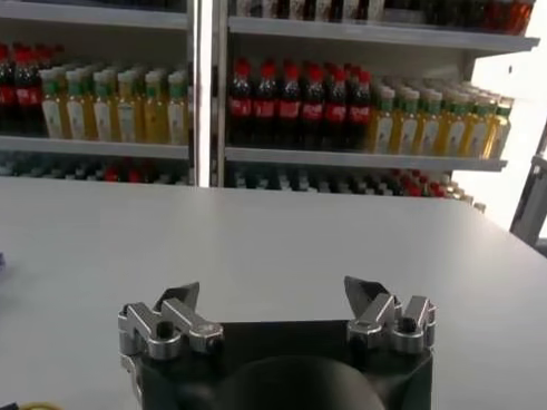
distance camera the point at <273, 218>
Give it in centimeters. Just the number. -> 51.4
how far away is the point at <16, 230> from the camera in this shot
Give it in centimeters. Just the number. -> 43.4
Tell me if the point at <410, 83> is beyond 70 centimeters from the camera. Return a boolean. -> True
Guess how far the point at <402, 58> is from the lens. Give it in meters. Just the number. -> 1.385
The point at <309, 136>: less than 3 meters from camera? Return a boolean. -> True
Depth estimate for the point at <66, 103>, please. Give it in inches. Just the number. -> 41.9
